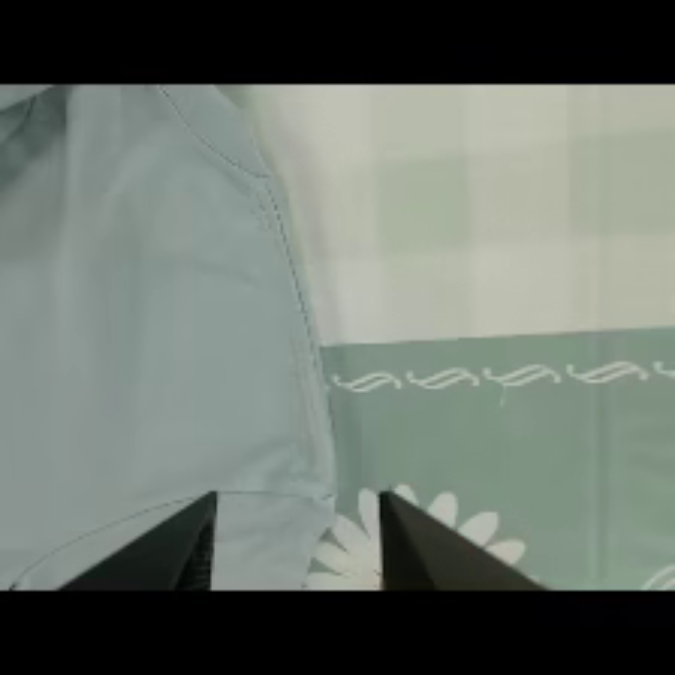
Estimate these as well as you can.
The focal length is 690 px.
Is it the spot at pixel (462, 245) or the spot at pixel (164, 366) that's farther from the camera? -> the spot at pixel (164, 366)
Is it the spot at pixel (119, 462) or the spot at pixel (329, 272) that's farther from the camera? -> the spot at pixel (119, 462)
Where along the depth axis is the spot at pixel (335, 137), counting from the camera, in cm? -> about 31.7 cm
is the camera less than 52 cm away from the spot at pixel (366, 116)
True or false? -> true
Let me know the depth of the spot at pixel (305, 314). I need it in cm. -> about 34.8 cm
